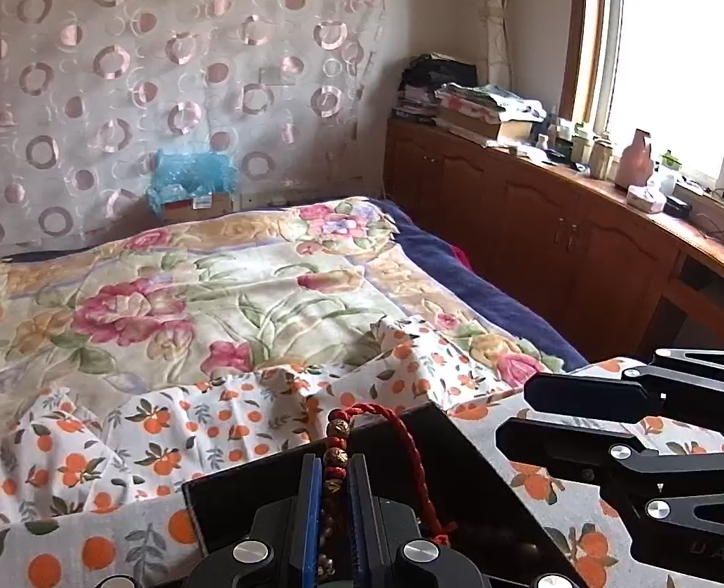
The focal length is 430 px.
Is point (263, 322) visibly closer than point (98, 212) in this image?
Yes

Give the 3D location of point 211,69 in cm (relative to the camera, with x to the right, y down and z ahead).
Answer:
(-61.2, -98.2, 158.7)

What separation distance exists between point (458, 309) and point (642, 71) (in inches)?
59.37

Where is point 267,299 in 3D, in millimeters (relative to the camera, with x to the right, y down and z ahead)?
(-202, 10, 909)

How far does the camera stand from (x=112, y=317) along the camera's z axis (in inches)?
31.74

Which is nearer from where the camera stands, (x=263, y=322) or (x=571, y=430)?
(x=571, y=430)

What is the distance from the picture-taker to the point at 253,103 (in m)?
1.741

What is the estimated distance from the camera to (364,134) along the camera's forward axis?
6.708 feet

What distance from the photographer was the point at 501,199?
157.7 cm

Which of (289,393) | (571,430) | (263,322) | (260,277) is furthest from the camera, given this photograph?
(260,277)

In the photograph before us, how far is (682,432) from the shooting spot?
28.0 cm

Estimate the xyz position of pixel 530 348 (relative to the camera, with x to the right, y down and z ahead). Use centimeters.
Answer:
(34.7, 10.3, 83.6)

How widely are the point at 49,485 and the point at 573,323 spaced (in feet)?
4.907

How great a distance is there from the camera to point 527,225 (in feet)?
4.882

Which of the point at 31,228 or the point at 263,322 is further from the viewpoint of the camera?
the point at 31,228

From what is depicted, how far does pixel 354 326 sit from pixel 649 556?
769mm

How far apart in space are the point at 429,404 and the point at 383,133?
209.1cm

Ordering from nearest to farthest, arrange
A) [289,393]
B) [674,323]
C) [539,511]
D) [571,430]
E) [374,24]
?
[571,430], [539,511], [289,393], [674,323], [374,24]

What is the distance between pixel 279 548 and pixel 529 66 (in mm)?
2164

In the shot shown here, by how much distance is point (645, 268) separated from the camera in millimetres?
1094

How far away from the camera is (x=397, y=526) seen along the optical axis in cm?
8.5

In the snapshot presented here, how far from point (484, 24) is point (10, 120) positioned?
207.3cm

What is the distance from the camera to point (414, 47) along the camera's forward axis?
193.6 cm
